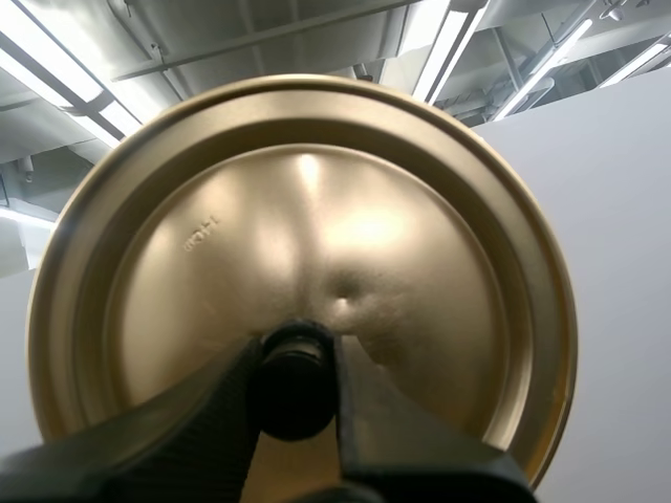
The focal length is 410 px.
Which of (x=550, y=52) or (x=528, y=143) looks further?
(x=550, y=52)

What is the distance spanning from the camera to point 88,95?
46.21 inches

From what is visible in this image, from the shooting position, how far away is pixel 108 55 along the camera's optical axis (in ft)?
4.41

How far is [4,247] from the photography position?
6.223 feet

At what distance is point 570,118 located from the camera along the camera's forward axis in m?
0.38

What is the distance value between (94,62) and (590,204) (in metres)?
1.57

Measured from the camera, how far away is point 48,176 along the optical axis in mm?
1922

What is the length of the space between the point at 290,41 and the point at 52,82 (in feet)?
2.52

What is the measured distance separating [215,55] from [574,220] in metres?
1.42

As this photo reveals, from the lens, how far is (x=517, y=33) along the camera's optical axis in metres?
2.00

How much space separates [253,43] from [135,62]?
406mm

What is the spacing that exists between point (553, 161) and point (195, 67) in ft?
4.69

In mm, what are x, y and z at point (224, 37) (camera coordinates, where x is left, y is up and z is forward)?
(404, 731, 1384)

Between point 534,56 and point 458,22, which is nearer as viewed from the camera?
point 458,22

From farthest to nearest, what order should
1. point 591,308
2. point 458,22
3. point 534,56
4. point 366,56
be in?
point 534,56
point 366,56
point 458,22
point 591,308

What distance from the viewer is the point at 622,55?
2.25 m

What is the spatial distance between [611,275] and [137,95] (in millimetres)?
1632

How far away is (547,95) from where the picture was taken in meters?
2.36

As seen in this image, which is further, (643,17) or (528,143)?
(643,17)

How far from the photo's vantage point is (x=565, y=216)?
1.226 ft

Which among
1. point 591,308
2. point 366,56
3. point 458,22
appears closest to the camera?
point 591,308

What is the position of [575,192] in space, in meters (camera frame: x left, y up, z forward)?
(-0.216, 0.054, 0.376)

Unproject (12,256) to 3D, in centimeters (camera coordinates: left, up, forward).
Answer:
(155.4, -2.6, 189.4)
